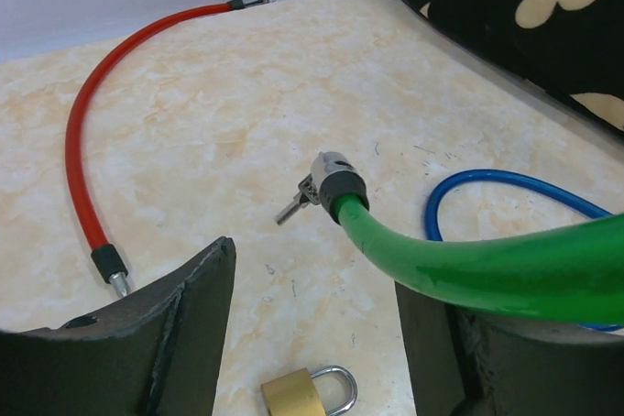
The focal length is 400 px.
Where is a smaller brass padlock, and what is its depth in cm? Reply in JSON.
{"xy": [290, 393], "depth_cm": 24.1}
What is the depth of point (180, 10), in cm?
57.7
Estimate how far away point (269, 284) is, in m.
0.302
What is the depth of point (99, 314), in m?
0.080
